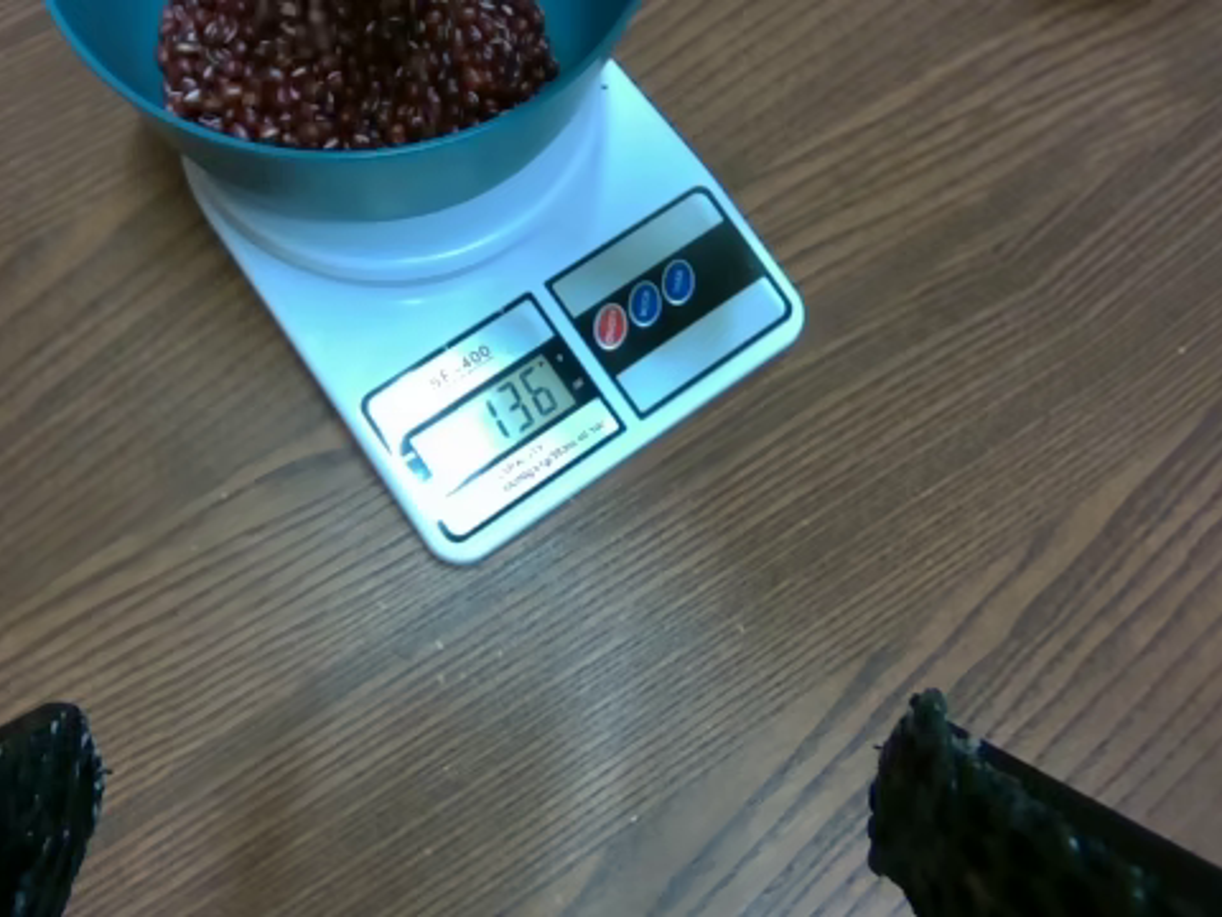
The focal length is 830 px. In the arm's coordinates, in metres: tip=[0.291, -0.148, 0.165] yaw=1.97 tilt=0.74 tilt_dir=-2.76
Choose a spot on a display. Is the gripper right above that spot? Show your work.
Display: at (512, 408)
Going straight down, the gripper lands at: (487, 719)
Error right in the image: about 0.007 m
Error up in the image: about 0.096 m
Image right, in the arm's axes = (cos(yaw), sin(yaw)) = (cos(1.97), sin(1.97)) = (-0.389, 0.921)
Image up, in the arm's axes = (-sin(yaw), cos(yaw)) = (-0.921, -0.389)
Move = error right * image right + error up * image up = 0.007 * (-0.389, 0.921) + 0.096 * (-0.921, -0.389) = (-0.091, -0.031) m
Goal = tip + move = (0.291, -0.148) + (-0.091, -0.031) = (0.200, -0.179) m
Length of the move = sqrt((-0.091)^2 + (-0.031)^2) = 0.096 m
Lined up (within 0.02 m)? 0.096 >= 0.02, so no
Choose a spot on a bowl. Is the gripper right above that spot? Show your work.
Bowl: at (393, 182)
Going straight down, the gripper lands at: (487, 719)
Error right in the image: about -0.026 m
Error up in the image: about 0.134 m
Image right, in the arm's axes = (cos(yaw), sin(yaw)) = (cos(1.97), sin(1.97)) = (-0.389, 0.921)
Image up, in the arm's axes = (-sin(yaw), cos(yaw)) = (-0.921, -0.389)
Move = error right * image right + error up * image up = -0.026 * (-0.389, 0.921) + 0.134 * (-0.921, -0.389) = (-0.113, -0.076) m
Goal = tip + move = (0.291, -0.148) + (-0.113, -0.076) = (0.178, -0.224) m
Length of the move = sqrt((-0.113)^2 + (-0.076)^2) = 0.136 m
Lined up (within 0.02 m)? 0.136 >= 0.02, so no
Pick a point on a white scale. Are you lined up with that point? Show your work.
White scale: at (518, 327)
Going straight down, the gripper lands at: (487, 719)
Error right in the image: about 0.008 m
Error up in the image: about 0.122 m
Image right, in the arm's axes = (cos(yaw), sin(yaw)) = (cos(1.97), sin(1.97)) = (-0.389, 0.921)
Image up, in the arm's axes = (-sin(yaw), cos(yaw)) = (-0.921, -0.389)
Move = error right * image right + error up * image up = 0.008 * (-0.389, 0.921) + 0.122 * (-0.921, -0.389) = (-0.115, -0.040) m
Goal = tip + move = (0.291, -0.148) + (-0.115, -0.040) = (0.176, -0.188) m
Length of the move = sqrt((-0.115)^2 + (-0.040)^2) = 0.122 m
Lined up (within 0.02 m)? 0.122 >= 0.02, so no
